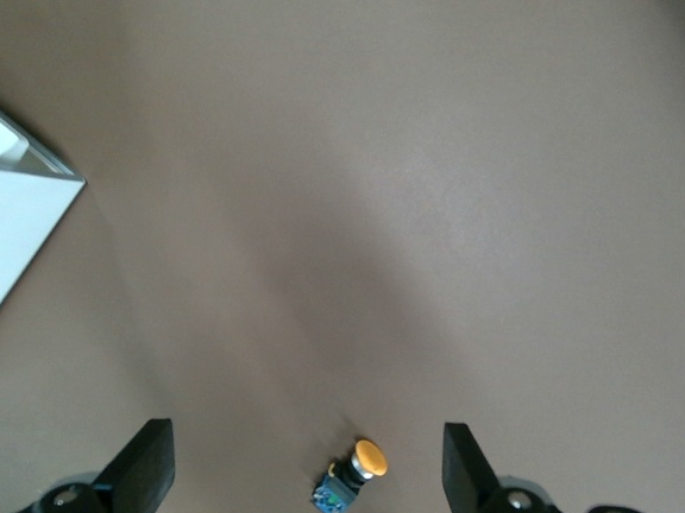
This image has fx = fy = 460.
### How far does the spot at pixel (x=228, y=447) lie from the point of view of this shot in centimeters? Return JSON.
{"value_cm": 49.1}

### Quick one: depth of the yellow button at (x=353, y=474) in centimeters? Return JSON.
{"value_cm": 45.0}

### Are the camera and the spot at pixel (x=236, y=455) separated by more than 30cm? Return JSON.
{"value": true}

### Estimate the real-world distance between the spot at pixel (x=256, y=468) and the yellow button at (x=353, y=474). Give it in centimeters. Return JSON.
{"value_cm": 11.2}

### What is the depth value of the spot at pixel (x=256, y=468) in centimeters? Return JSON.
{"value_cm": 48.9}

